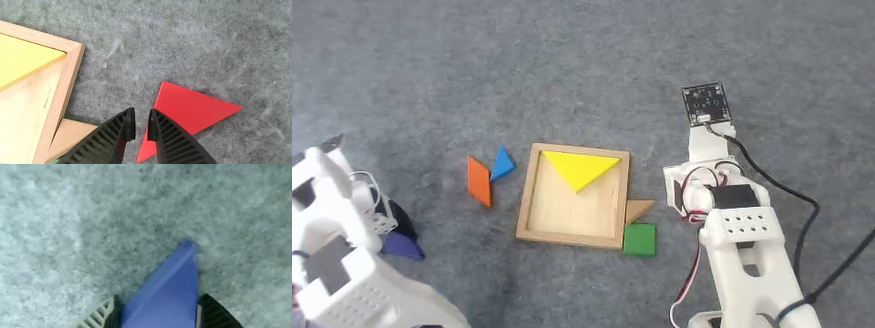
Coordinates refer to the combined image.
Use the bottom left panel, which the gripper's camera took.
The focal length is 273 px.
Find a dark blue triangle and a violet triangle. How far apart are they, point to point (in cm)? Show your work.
Dark blue triangle: pixel (167, 306), depth ≈ 11.2 cm
Violet triangle: pixel (170, 290), depth ≈ 10.7 cm
Offset in the image plane ≈ 0.7 cm
Depth offset = 11.2 − 10.7 = 0.5 cm
Distance = √(offset in the image plane² + depth offset²) = √(0.7² + 0.5²) = 0.9 cm
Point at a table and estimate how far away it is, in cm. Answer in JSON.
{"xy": [49, 197], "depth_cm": 8.7}
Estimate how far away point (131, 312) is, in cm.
11.4
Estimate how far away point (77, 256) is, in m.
0.101
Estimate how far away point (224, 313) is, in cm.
10.9
